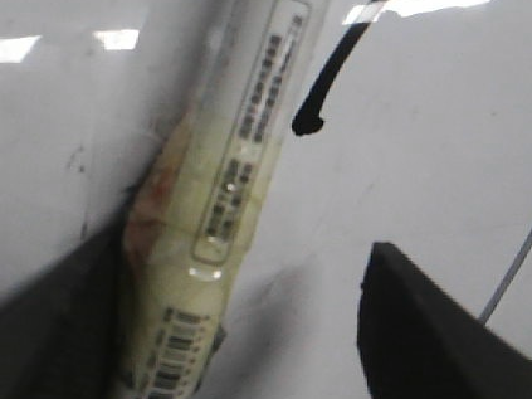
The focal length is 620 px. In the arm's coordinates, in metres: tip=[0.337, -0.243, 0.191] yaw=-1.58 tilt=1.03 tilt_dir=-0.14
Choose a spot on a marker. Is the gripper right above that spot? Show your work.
Marker: pixel (193, 220)
Going straight down, the gripper lands at: (232, 296)
Offset right in the image ≈ -0.014 m
Offset up in the image ≈ -0.004 m
Image right, in the arm's axes = (cos(yaw), sin(yaw)) = (cos(-1.58), sin(-1.58)) = (-0.009, -1.000)
Image up, in the arm's axes = (-sin(yaw), cos(yaw)) = (1.000, -0.009)
Move = offset right * image right + offset up * image up = -0.014 * (-0.009, -1.000) + (-0.004) * (1.000, -0.009) = (-0.004, 0.014) m
Target = tip + move = (0.337, -0.243) + (-0.004, 0.014) = (0.333, -0.229) m
Distance to move = sqrt((-0.004)^2 + 0.014^2) = 0.015 m
Lined up (within 0.02 m)? 0.015 < 0.02, so yes
